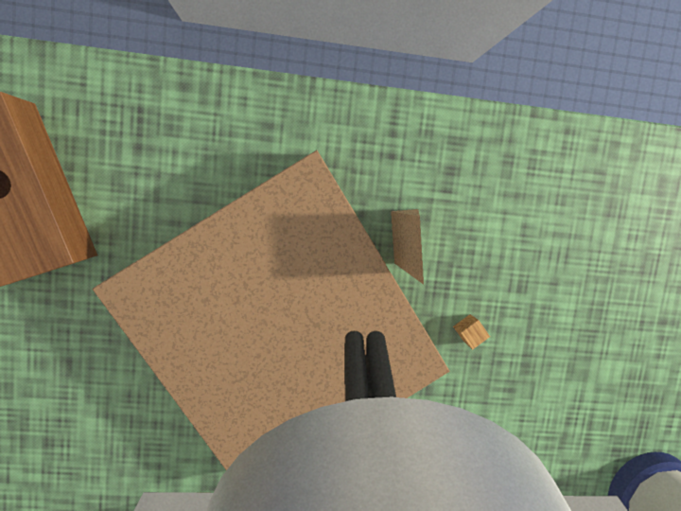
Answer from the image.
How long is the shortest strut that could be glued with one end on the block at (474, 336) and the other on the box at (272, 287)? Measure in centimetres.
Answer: 2.7
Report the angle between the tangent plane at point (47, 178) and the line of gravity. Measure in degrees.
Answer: 0
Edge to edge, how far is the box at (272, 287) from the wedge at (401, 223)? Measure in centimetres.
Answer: 1.1
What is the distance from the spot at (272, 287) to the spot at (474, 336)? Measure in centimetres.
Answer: 18.1
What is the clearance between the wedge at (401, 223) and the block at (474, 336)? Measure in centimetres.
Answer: 6.7
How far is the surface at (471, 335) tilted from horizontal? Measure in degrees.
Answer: 1
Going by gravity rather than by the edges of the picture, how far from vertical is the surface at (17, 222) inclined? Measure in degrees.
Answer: 90
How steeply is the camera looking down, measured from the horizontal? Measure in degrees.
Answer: 81
